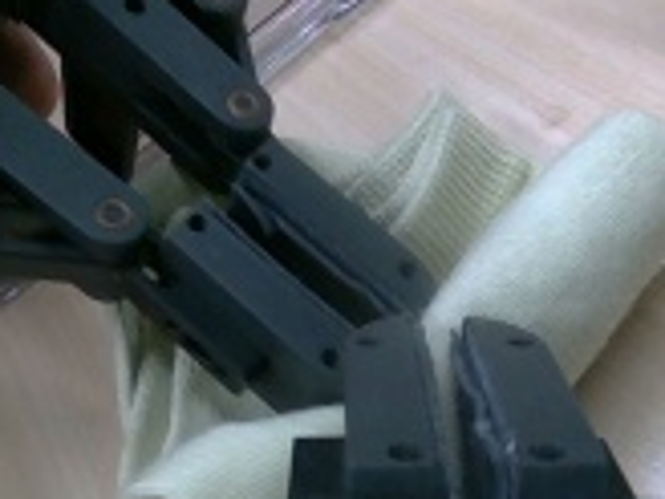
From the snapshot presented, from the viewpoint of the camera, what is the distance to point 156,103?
15.1cm

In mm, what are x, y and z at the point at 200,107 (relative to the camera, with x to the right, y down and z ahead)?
(-20, -22, 141)

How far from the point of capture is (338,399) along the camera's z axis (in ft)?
0.39

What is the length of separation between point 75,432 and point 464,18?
125 mm

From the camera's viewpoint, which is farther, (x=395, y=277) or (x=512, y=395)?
(x=395, y=277)

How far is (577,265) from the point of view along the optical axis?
10.2 centimetres

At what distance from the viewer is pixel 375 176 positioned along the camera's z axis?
146mm

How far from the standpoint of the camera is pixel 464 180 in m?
0.14

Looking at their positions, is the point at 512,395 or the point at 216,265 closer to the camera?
the point at 512,395

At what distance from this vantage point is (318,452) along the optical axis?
0.08 metres

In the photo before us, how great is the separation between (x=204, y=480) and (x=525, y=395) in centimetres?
4.1

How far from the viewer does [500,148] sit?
0.477ft

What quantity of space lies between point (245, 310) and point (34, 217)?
33 millimetres

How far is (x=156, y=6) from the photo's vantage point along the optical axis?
0.480ft

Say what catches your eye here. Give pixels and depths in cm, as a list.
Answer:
- rolled cloth (557, 257): 10.2 cm

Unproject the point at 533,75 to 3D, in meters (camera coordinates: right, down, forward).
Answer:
(0.041, -0.035, 0.183)

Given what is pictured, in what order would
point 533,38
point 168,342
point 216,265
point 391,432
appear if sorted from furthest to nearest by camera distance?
1. point 533,38
2. point 168,342
3. point 216,265
4. point 391,432

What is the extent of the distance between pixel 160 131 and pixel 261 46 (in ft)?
0.28
